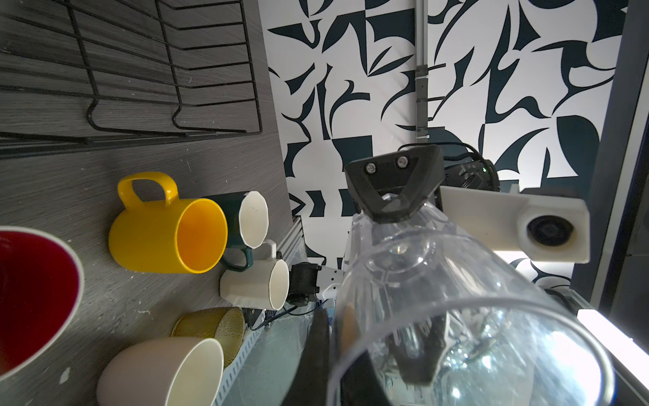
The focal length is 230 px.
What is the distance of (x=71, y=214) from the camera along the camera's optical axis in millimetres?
225

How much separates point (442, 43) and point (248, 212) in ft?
2.210

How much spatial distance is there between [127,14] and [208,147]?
187 mm

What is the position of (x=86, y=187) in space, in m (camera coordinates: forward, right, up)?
(0.237, -0.259, 0.006)

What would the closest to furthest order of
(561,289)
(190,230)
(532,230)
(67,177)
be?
(532,230), (67,177), (190,230), (561,289)

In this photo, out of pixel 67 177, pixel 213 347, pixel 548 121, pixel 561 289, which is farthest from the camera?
pixel 561 289

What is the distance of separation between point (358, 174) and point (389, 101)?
633mm

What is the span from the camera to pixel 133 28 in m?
0.290

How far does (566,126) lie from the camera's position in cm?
64.0

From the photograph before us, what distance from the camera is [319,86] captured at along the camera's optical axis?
0.725m

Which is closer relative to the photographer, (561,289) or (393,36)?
(393,36)

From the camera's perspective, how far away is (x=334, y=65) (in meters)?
0.700

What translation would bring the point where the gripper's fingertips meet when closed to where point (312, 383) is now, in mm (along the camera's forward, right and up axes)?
(-36, -4, 5)

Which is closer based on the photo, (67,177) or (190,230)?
(67,177)

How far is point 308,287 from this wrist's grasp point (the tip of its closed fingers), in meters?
0.443

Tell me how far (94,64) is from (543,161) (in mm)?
987

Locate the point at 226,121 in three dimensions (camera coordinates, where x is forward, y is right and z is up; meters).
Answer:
(0.468, -0.219, 0.141)

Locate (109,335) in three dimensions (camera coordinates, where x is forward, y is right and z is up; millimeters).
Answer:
(252, -250, -148)

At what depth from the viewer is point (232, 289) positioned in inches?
16.38

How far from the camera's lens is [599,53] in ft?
1.924

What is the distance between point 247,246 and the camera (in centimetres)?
33.5

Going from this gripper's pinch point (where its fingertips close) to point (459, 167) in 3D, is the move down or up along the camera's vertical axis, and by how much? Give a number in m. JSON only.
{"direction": "up", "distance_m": 0.077}

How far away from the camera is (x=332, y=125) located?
2.465ft

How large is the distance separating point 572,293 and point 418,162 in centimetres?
97.9

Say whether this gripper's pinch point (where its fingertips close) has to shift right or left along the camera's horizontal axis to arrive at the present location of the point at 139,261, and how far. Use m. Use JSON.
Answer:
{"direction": "left", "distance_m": 0.212}

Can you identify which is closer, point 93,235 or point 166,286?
point 93,235

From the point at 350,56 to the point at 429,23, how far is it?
230 mm
